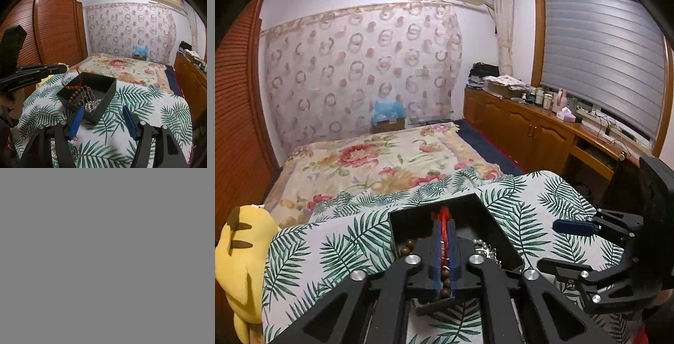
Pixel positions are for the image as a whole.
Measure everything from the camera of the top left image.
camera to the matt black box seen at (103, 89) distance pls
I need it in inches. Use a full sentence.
From the viewpoint of this photo, the matt black box seen at (103, 89) is 10 inches away.
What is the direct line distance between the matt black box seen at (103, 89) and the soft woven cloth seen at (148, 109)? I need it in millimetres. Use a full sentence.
Measured point to point, the matt black box seen at (103, 89) and the soft woven cloth seen at (148, 109) are 157 millimetres apart.
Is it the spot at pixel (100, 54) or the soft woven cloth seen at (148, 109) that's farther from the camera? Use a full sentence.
Given the spot at pixel (100, 54) and the soft woven cloth seen at (148, 109), the farther one from the lens is the spot at pixel (100, 54).
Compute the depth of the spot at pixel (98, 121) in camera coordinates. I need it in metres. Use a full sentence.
The spot at pixel (98, 121) is at a depth of 0.18 metres.
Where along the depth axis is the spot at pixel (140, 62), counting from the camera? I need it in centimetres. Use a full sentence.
Looking through the camera, the spot at pixel (140, 62) is about 112 centimetres away.
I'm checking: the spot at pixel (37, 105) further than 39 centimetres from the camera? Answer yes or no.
no
